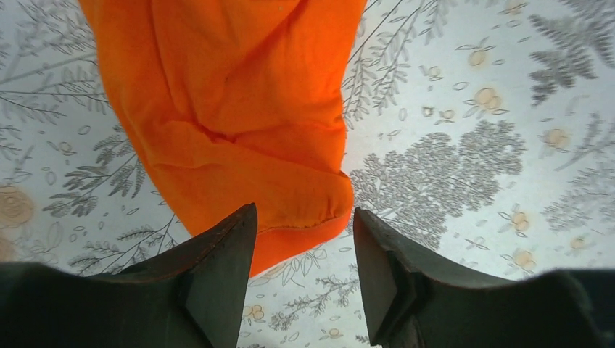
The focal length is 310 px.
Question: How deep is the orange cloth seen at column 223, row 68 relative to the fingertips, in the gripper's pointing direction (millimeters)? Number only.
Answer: 64

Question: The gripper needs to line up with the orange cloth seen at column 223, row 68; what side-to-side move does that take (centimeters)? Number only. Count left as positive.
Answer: 4.2

